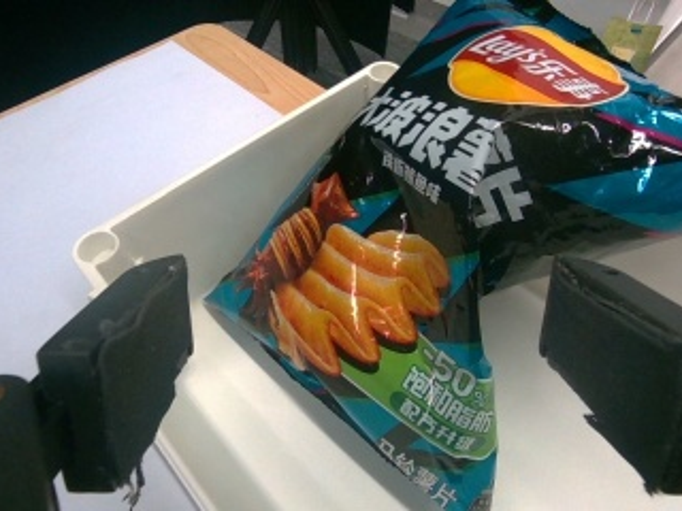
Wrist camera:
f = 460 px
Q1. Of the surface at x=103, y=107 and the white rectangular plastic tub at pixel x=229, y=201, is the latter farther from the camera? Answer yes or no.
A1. No

